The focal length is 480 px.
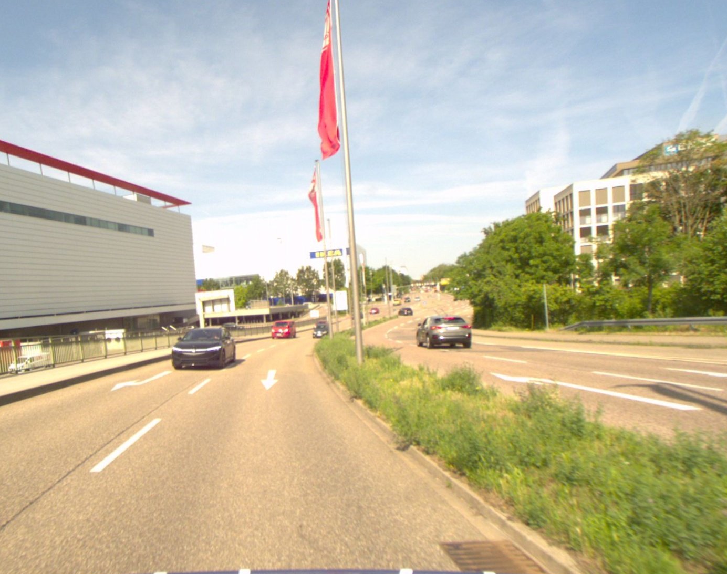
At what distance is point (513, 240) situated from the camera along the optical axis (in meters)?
59.9

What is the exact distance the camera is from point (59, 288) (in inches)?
2576

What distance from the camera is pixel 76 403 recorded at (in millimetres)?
9357

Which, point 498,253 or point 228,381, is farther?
point 498,253

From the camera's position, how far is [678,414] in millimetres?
8141

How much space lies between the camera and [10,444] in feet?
19.2

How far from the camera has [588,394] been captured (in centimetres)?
1016

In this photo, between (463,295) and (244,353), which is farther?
(463,295)

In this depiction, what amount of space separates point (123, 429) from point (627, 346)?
21.7 metres

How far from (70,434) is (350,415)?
16.9 feet

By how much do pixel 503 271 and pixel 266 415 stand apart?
46.8m

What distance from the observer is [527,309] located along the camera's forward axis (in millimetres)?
45637

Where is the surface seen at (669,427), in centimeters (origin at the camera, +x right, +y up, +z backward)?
(373, -185, -714)

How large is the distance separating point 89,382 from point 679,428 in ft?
42.7

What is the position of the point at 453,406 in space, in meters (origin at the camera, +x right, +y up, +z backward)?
(1.34, -1.97, -8.24)

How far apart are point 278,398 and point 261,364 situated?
10.4 meters

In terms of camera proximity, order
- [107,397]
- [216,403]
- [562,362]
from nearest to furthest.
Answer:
[216,403]
[107,397]
[562,362]

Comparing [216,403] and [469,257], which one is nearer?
[216,403]

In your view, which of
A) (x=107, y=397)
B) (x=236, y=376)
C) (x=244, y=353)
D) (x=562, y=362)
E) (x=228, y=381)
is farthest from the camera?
(x=244, y=353)

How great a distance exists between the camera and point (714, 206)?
56.4 meters

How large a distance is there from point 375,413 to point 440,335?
13392 millimetres

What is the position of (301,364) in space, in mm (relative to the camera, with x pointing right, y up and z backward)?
(-2879, -3401, -20625)

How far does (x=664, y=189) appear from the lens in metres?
53.3
